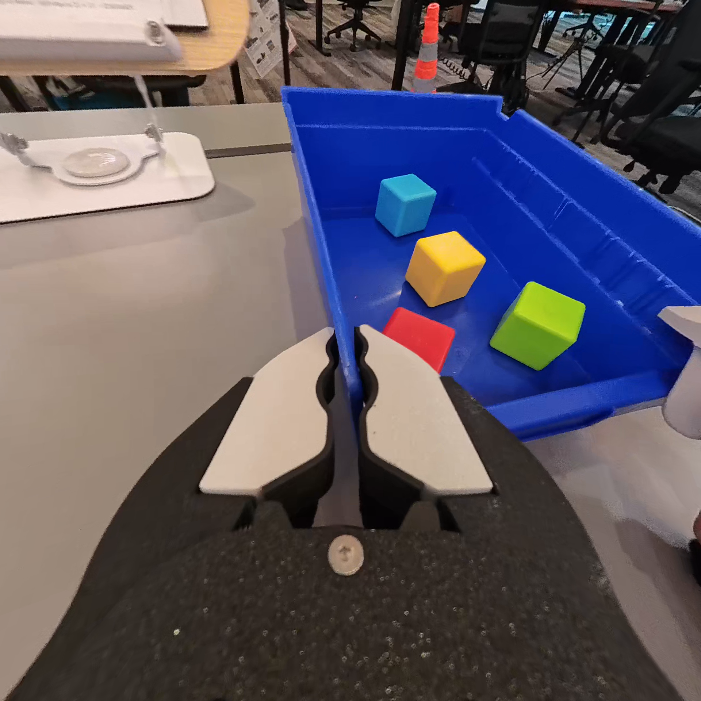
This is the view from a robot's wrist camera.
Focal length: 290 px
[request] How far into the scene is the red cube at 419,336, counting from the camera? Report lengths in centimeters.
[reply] ~18.2 centimeters
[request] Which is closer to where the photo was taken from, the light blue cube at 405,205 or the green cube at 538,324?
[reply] The green cube
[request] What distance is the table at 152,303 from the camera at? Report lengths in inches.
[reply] ~9.4 inches
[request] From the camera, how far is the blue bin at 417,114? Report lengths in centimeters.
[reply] ~27.3 centimeters
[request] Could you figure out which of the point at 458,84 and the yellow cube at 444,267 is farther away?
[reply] The point at 458,84
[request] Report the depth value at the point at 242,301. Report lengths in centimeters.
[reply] ~24.9 centimeters
